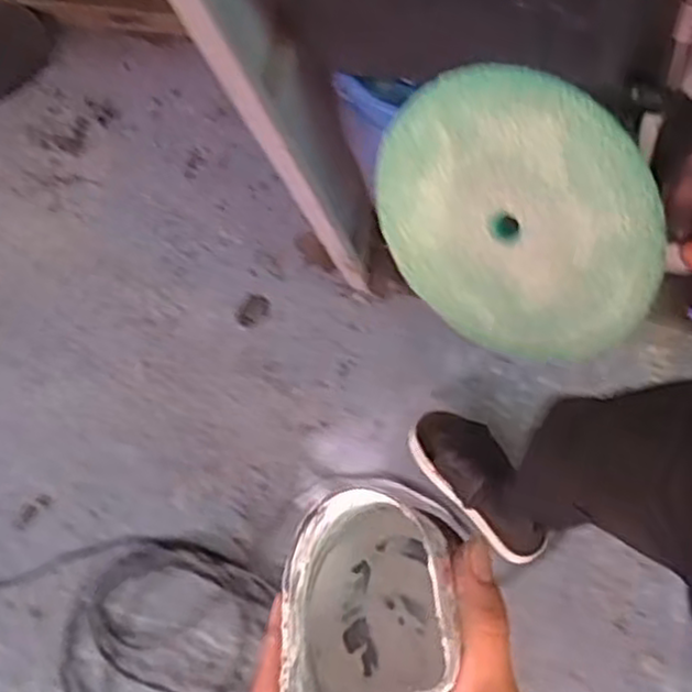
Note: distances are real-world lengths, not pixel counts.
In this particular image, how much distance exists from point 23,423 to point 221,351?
329 mm

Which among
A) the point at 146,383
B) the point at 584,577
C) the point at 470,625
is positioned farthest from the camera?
the point at 146,383

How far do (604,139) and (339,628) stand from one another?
0.836 feet

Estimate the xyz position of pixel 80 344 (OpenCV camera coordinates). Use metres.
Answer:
(-0.431, -0.019, 1.490)

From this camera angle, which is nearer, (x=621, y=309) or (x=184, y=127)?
(x=621, y=309)

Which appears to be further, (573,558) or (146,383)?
(146,383)

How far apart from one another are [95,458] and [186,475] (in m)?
0.152

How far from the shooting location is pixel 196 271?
58.41 inches

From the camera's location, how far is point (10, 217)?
1570 mm

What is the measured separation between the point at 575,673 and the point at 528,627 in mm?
91

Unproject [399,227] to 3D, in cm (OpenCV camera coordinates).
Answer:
(2.9, -5.9, 38.2)

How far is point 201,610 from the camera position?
1.337 metres

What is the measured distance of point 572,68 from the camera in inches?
30.98

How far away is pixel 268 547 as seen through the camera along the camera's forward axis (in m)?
1.339

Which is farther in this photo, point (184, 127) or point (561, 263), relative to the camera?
point (184, 127)

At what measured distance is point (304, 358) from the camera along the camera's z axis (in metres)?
1.411

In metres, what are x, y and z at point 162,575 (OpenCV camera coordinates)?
(-0.256, 0.335, 1.362)

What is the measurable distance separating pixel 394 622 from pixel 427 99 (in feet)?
0.791

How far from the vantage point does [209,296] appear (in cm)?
146.8

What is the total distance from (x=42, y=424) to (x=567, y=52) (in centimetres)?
107.8

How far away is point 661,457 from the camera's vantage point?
0.631m

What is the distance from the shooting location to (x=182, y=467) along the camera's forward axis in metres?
1.400

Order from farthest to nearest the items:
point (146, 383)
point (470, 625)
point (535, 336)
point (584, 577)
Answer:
point (146, 383), point (584, 577), point (535, 336), point (470, 625)
